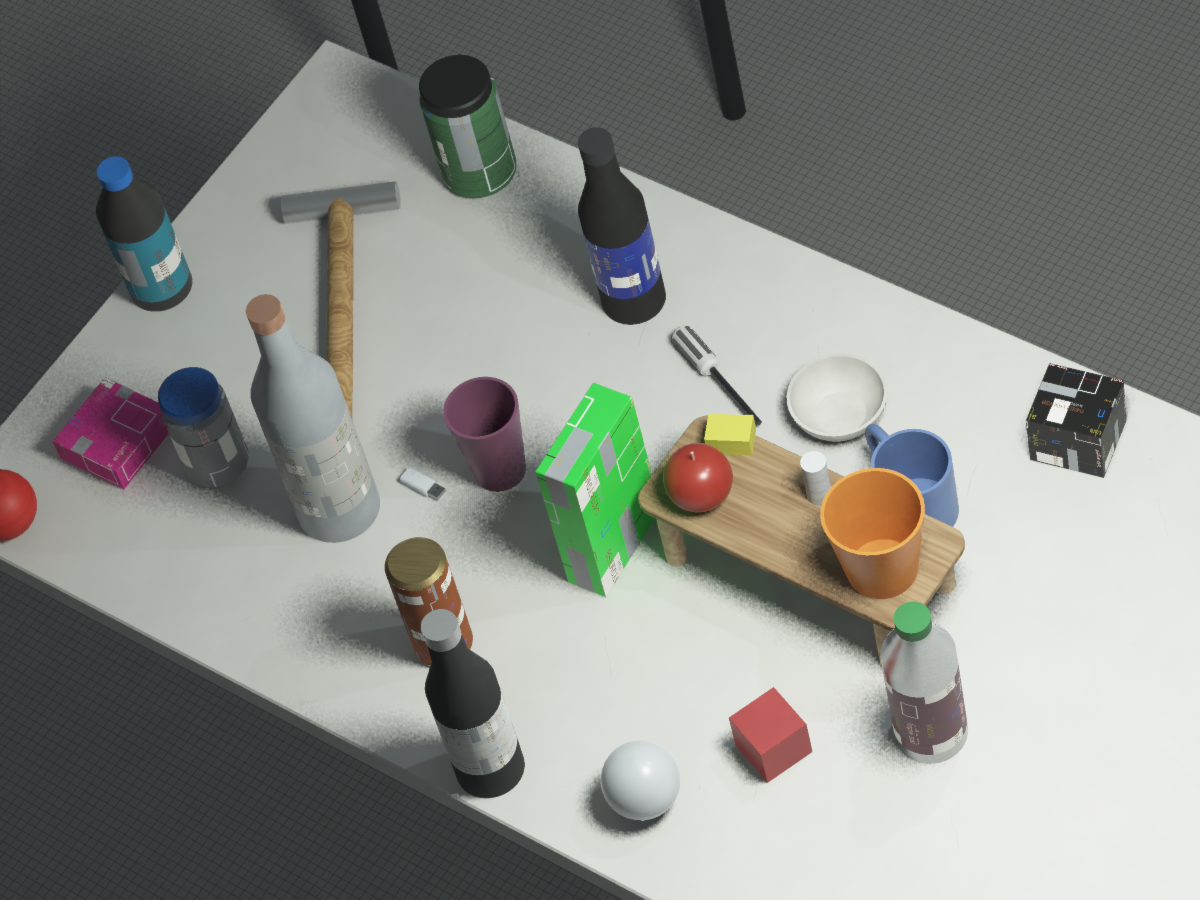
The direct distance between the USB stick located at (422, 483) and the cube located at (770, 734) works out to 0.44 m.
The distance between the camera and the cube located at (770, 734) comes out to 3.20 m.
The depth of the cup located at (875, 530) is 3.23 m.
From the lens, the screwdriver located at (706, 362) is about 3.46 m away.
